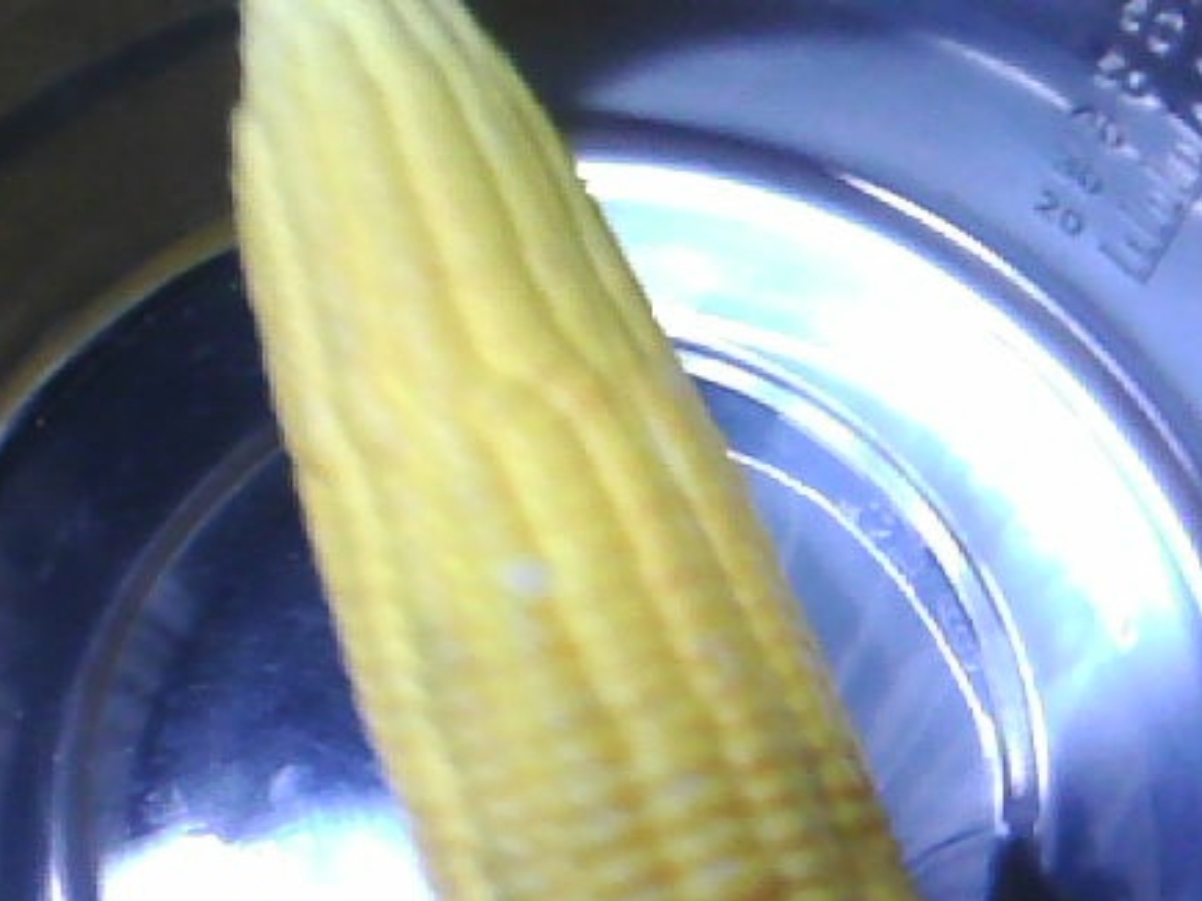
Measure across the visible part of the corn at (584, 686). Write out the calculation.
Real size ~ 3.7 cm
Opposite edges: (382, 759), (796, 610)
Size in pixels = sqrt((796 - 382)**2 + (759 - 610)**2) = 440 px
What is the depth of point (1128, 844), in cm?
17.3
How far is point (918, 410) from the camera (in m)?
0.187
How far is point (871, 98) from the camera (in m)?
0.172
